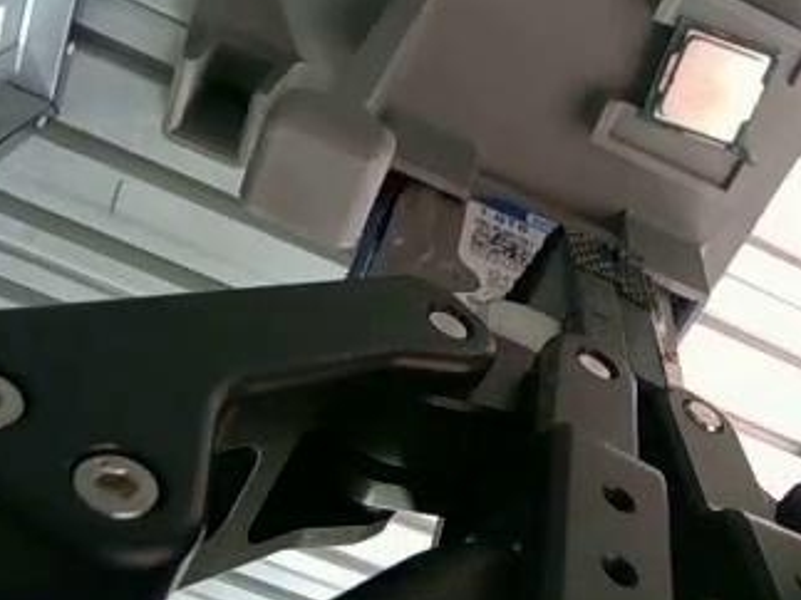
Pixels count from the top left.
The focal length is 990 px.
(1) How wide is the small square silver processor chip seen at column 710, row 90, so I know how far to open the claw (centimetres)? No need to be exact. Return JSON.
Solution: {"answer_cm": 4}
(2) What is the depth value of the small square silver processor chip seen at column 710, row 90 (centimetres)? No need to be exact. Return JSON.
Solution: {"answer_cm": 34}
